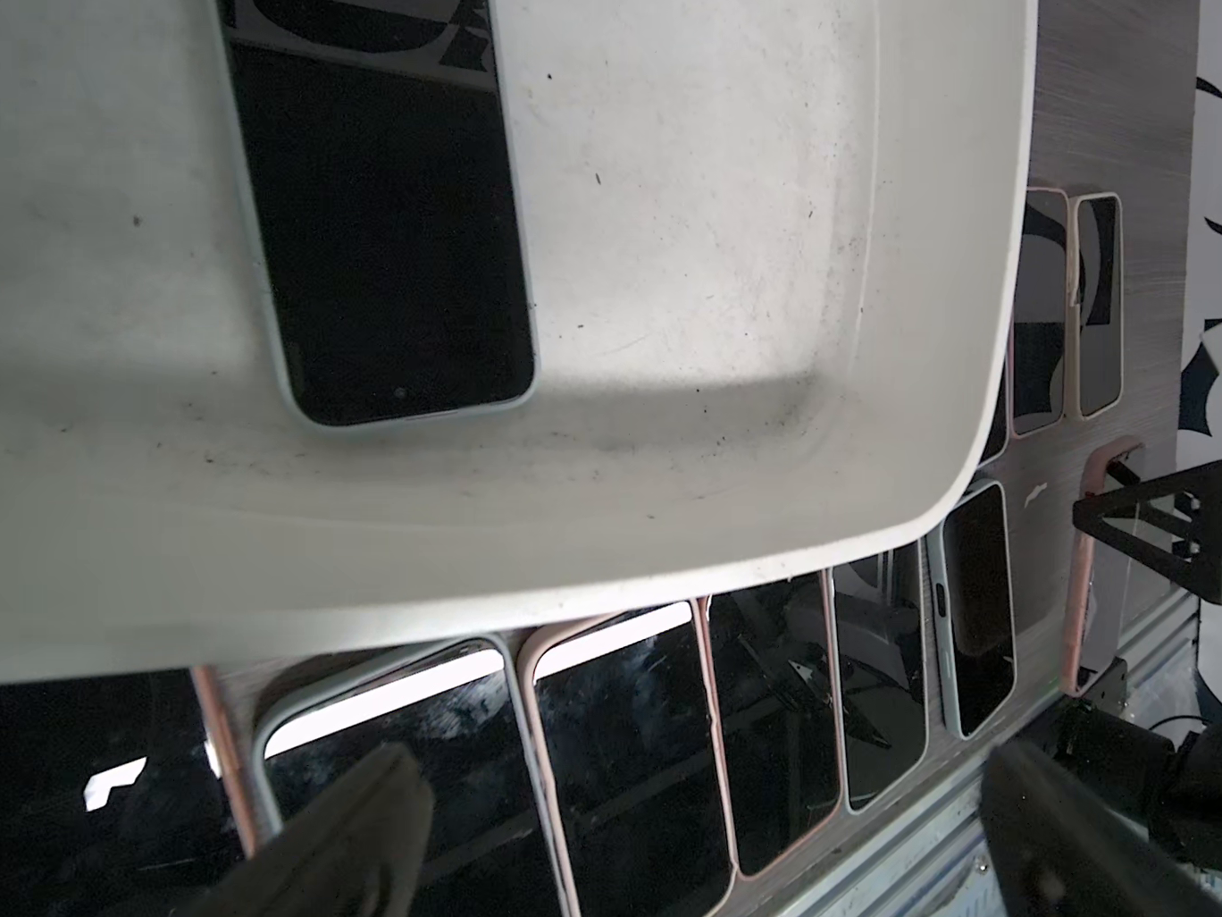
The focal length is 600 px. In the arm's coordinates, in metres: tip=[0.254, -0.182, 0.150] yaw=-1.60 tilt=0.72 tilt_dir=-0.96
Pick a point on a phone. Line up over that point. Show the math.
Phone: at (357, 25)
Going straight down, the gripper lands at: (460, 585)
Error right in the image ≈ -0.028 m
Error up in the image ≈ 0.157 m
Image right, in the arm's axes = (cos(yaw), sin(yaw)) = (cos(-1.60), sin(-1.60)) = (-0.029, -1.000)
Image up, in the arm's axes = (-sin(yaw), cos(yaw)) = (1.000, -0.029)
Move = error right × image right + error up × image up = -0.028 × (-0.029, -1.000) + 0.157 × (1.000, -0.029) = (0.158, 0.023) m
Target = tip + move = (0.254, -0.182) + (0.158, 0.023) = (0.412, -0.159) m
Length of the move = √(0.158² + 0.023²) = 0.160 m
Lined up before the move (within 0.02 m)? 0.160 ≥ 0.02, so no
